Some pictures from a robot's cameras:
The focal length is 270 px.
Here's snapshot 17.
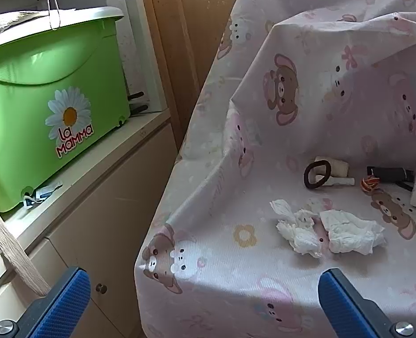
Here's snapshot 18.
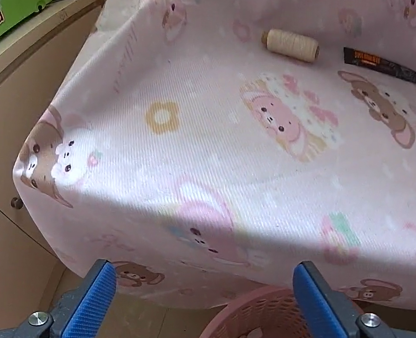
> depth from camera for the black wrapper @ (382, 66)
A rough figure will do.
Approximately 9 in.
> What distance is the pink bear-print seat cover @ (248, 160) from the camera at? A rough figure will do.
Looks like 6 in.
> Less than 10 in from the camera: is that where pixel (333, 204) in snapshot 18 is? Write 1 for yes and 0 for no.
1
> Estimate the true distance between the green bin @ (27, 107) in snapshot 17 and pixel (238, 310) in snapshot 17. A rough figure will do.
Around 16 in, point to point.
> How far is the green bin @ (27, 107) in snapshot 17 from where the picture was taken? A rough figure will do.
Roughly 14 in from the viewpoint.
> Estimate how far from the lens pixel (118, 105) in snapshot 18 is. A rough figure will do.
Estimated at 8 in.
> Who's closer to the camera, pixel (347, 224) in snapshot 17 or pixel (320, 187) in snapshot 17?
Pixel (347, 224) in snapshot 17, I think.
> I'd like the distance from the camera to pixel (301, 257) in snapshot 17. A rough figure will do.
Approximately 9 in.
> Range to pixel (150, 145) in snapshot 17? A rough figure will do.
Looks like 24 in.
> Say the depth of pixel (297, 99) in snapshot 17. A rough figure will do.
It's about 14 in away.
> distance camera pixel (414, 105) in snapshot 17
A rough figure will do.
10 in.
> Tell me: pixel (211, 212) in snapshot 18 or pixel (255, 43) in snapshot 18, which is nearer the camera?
It's pixel (211, 212) in snapshot 18.
